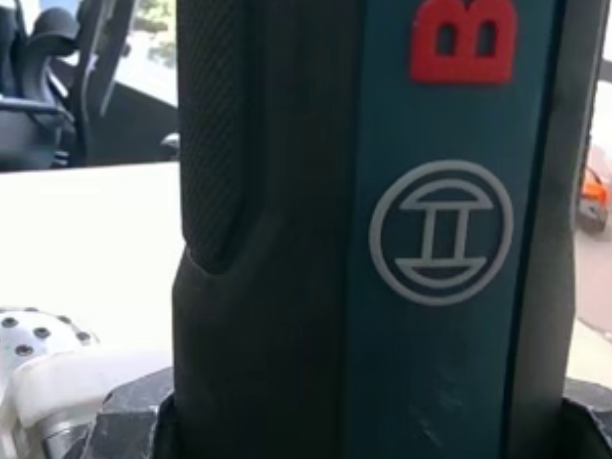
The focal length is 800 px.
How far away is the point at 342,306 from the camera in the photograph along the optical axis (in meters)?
0.064

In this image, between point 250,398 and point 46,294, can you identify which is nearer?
point 250,398

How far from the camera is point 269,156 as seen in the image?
0.210ft

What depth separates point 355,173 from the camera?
0.062 metres

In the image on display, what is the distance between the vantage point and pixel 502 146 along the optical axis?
0.207 feet

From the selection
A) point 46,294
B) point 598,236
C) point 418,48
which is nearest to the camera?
point 418,48

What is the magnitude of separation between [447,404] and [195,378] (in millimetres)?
23

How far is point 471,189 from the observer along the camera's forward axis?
6.3 cm

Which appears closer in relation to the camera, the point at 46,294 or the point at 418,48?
the point at 418,48

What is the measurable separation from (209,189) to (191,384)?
0.019m

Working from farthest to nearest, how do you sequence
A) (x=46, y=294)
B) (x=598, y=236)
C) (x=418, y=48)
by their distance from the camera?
1. (x=598, y=236)
2. (x=46, y=294)
3. (x=418, y=48)

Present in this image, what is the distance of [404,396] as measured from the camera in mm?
66

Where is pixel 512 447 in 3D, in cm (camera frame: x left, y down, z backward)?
(-1.9, 1.9, -7.0)

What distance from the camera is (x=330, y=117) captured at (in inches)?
2.44

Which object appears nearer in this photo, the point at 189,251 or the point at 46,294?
the point at 189,251

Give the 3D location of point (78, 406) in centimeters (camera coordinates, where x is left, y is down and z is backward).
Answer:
(4.6, 3.6, -16.0)

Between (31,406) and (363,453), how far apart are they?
11.5 cm

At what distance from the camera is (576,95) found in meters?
0.064

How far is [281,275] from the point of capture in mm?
65

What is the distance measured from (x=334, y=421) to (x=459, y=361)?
12 mm

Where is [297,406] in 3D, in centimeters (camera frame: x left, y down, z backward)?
(0.1, 1.5, -6.7)
